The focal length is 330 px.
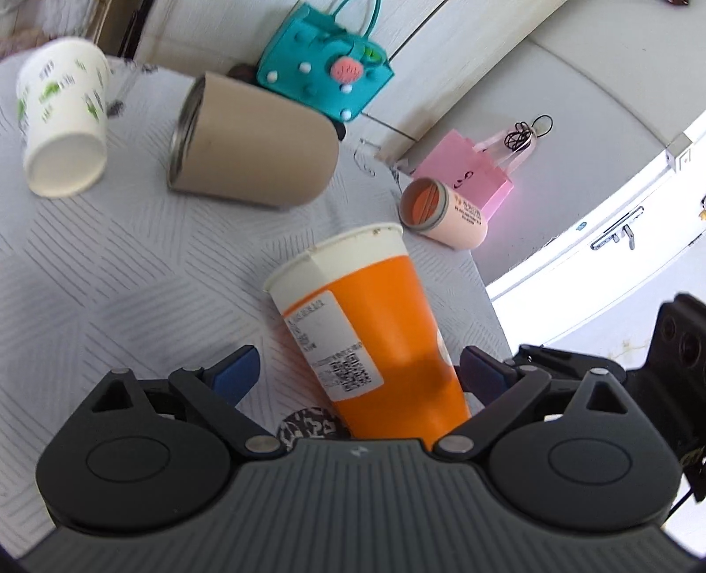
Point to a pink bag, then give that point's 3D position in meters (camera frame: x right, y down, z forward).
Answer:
[468, 172], at (0.345, -0.309, 0.943)

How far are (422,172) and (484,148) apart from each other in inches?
9.16

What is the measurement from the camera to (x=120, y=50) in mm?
605

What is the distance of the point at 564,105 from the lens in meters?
0.764

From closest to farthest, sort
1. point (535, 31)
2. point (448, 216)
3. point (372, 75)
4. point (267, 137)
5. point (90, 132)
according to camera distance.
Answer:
point (90, 132), point (267, 137), point (448, 216), point (372, 75), point (535, 31)

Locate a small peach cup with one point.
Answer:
(446, 216)

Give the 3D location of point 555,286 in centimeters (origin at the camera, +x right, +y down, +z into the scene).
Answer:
(67.3, 4.8, 96.7)

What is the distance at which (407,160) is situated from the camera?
123.2cm

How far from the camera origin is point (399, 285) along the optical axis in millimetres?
148

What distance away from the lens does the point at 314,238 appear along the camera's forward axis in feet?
0.820

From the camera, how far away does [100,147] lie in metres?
0.125

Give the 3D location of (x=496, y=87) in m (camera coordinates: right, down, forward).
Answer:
(0.505, -0.669, 0.975)

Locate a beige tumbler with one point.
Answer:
(252, 146)

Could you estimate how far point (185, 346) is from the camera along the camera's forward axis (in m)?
0.144

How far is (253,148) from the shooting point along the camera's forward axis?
17.0cm

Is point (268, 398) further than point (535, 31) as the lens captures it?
No

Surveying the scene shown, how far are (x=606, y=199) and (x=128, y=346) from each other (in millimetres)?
942

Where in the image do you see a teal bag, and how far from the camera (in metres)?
[327, 71], 0.662 metres

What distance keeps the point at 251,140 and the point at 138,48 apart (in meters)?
0.832

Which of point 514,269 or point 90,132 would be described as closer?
point 90,132

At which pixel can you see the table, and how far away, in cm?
(110, 265), 13.6 cm

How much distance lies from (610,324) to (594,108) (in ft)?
3.947
